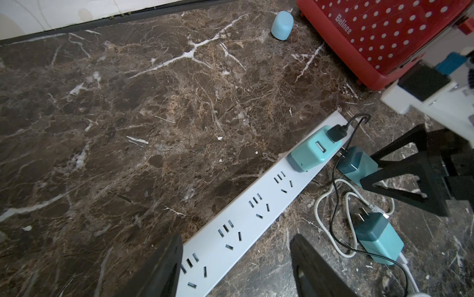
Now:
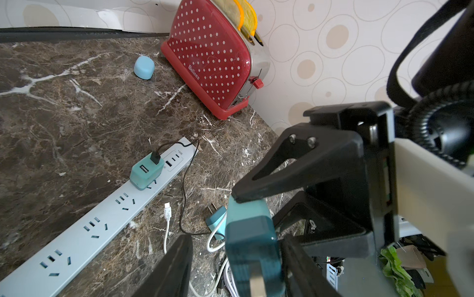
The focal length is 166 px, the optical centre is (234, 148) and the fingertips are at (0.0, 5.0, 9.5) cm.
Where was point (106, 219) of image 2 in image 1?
[267, 199]
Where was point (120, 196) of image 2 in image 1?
[277, 174]
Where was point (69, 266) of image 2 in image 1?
[240, 243]
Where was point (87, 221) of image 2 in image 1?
[251, 196]
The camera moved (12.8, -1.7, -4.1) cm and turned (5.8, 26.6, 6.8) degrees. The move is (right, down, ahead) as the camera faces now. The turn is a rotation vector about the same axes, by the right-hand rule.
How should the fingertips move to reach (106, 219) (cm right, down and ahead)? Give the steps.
Same point in image 1: (267, 199)
Lens distortion: small
With the camera's turn undone = (267, 199) rotated by (-5.8, -26.6, -6.8) degrees = (196, 219)
Shift in x = 196 - 106 = 90 px
Pixels from centre = 196 - 234 = -38 px
Depth = (focal length * move right - pixels from centre * move ahead) / shift = (166 * 12.8 - (-38) * (-4.1)) / 90 = (2124.8 - 155.8) / 90 = 1969 / 90 = 21.9 cm
Right of the camera ≈ -17.0 cm
Down from the camera ≈ 8.8 cm
Offset = (right, down, depth) - fingertips = (-17.0, 8.8, 21.9) - (0.0, 5.0, 9.5) = (-17.0, 3.8, 12.4) cm
Would closing now pinch that exact spot? no
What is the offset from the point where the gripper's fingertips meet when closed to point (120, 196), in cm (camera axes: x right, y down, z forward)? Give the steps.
Same point in image 1: (277, 174)
Lens distortion: small
With the camera's turn undone = (277, 174) rotated by (-5.8, -26.6, -6.8) degrees = (203, 191)
Shift in x = 203 - 120 = 83 px
Pixels from centre = 203 - 234 = -31 px
Depth = (focal length * move right - pixels from centre * move ahead) / shift = (166 * 12.8 - (-31) * (-4.1)) / 83 = (2124.8 - 127.1) / 83 = 1997.7 / 83 = 24.1 cm
Right of the camera ≈ -16.7 cm
Down from the camera ≈ 6.5 cm
Offset = (right, down, depth) - fingertips = (-16.7, 6.5, 24.1) - (0.0, 5.0, 9.5) = (-16.7, 1.5, 14.6) cm
Would closing now pinch that exact spot? no
